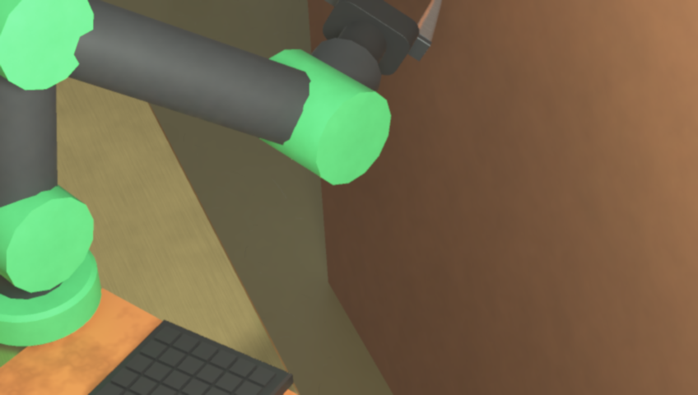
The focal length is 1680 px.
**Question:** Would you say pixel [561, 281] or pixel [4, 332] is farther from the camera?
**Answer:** That's pixel [561, 281].

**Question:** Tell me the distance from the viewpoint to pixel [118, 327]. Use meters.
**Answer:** 1.42 m, roughly.

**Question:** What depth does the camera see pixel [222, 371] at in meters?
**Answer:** About 1.35 m.

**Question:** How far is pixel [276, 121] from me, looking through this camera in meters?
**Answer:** I'd estimate 1.38 m.

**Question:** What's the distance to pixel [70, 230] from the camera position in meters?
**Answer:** Looks like 1.37 m.

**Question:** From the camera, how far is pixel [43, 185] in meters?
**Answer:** The camera is 1.34 m from pixel [43, 185].

